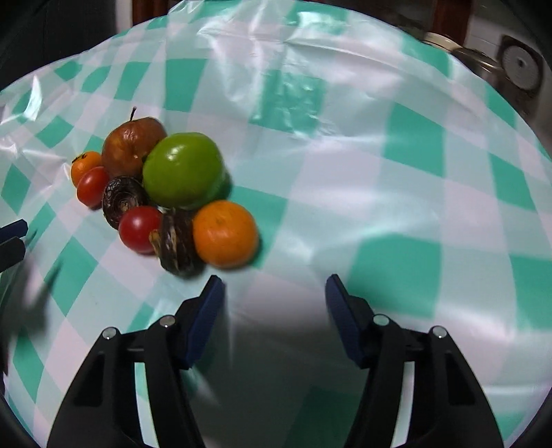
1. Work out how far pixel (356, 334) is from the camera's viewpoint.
about 7.1 cm
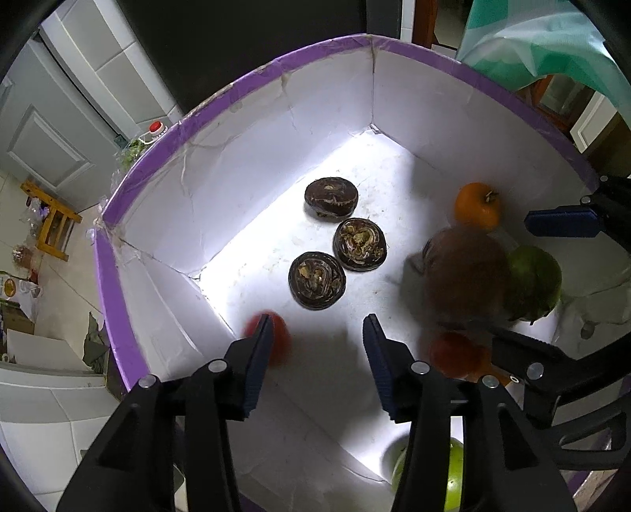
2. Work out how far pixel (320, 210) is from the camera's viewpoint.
about 18.1 cm
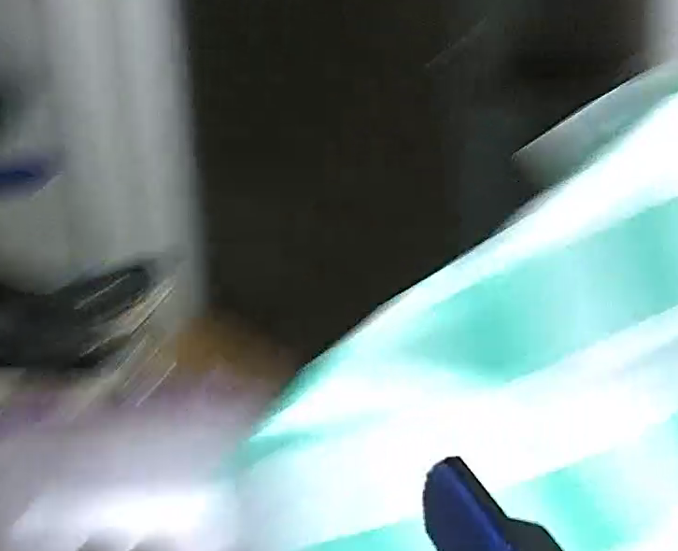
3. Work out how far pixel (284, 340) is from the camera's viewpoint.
about 101.1 cm
